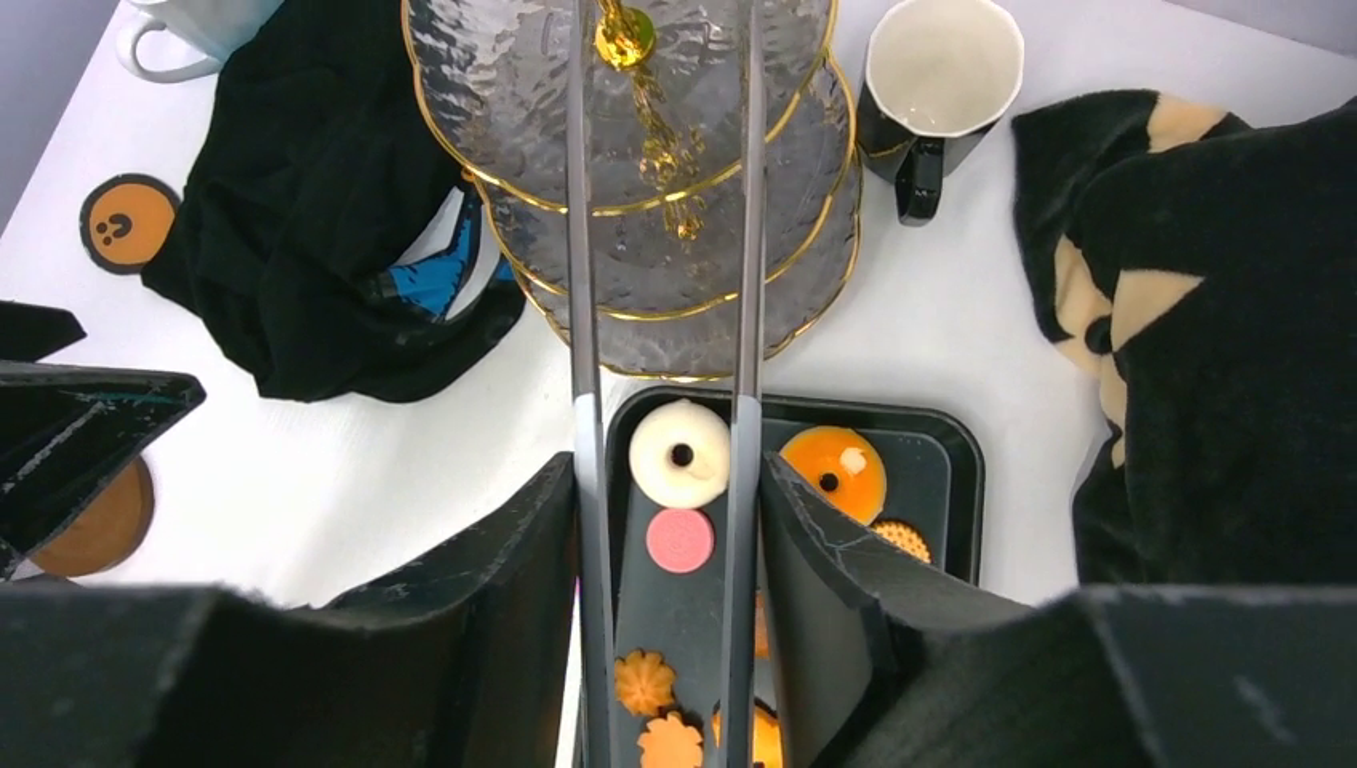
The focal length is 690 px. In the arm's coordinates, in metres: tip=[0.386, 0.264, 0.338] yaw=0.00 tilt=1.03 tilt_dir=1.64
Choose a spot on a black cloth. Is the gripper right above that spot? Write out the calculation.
Black cloth: pixel (322, 180)
Going straight down, the gripper lands at: (731, 476)
Error right in the picture ≈ -0.255 m
Error up in the picture ≈ 0.187 m
Picture right, in the arm's axes = (cos(yaw), sin(yaw)) = (cos(0.00), sin(0.00)) = (1.000, 0.000)
Picture up, in the arm's axes = (-sin(yaw), cos(yaw)) = (0.000, 1.000)
Move = error right × picture right + error up × picture up = -0.255 × (1.000, 0.000) + 0.187 × (0.000, 1.000) = (-0.255, 0.187) m
New position = tip + move = (0.386, 0.264) + (-0.255, 0.187) = (0.131, 0.451) m
Length of the move = √((-0.255)² + 0.187²) = 0.316 m
Lined up (within 0.02 m)? 0.316 ≥ 0.02, so no
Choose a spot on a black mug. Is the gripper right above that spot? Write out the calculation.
Black mug: pixel (944, 48)
Going straight down, the gripper lands at: (731, 476)
Error right in the picture ≈ 0.127 m
Error up in the picture ≈ 0.235 m
Picture right, in the arm's axes = (cos(yaw), sin(yaw)) = (cos(0.00), sin(0.00)) = (1.000, 0.000)
Picture up, in the arm's axes = (-sin(yaw), cos(yaw)) = (0.000, 1.000)
Move = error right × picture right + error up × picture up = 0.127 × (1.000, 0.000) + 0.235 × (0.000, 1.000) = (0.127, 0.235) m
New position = tip + move = (0.386, 0.264) + (0.127, 0.235) = (0.513, 0.499) m
Length of the move = √(0.127² + 0.235²) = 0.267 m
Lined up (within 0.02 m)? 0.267 ≥ 0.02, so no
